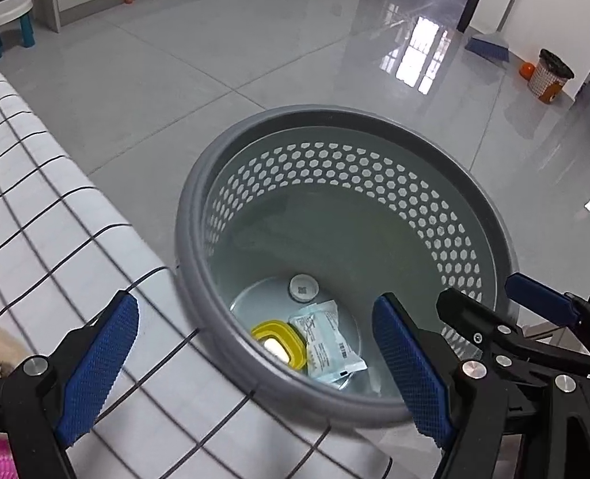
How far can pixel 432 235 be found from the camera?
1.123ft

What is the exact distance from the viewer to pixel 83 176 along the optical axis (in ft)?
0.785

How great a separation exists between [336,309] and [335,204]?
0.153 metres

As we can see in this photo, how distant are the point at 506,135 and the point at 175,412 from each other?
5.092 feet

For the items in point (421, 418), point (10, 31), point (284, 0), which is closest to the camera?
point (421, 418)

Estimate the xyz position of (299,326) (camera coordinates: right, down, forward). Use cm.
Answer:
(0.7, 11.0, 43.3)

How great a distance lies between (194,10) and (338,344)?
1562 millimetres

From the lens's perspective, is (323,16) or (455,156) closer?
(455,156)

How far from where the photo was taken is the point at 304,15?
1479 mm

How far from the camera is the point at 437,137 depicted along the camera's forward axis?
3.667ft

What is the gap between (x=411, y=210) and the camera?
1.165 feet

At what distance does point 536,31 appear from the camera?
1.558 metres

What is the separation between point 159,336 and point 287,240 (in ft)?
0.849

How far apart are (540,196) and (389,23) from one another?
49.15 inches

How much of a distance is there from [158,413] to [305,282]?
33.9 centimetres

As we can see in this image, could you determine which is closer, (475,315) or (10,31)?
(475,315)

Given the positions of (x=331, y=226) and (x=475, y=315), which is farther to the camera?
(x=331, y=226)

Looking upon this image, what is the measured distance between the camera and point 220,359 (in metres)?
0.187

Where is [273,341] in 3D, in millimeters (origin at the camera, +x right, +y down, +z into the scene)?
(-25, 127, 426)

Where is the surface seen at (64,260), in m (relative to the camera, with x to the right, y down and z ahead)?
(-0.148, 0.017, 0.194)

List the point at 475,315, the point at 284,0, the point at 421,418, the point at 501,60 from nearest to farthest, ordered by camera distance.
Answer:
the point at 421,418, the point at 475,315, the point at 284,0, the point at 501,60

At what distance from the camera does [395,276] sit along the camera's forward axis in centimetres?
39.3

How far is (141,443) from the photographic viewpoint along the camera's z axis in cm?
15.2
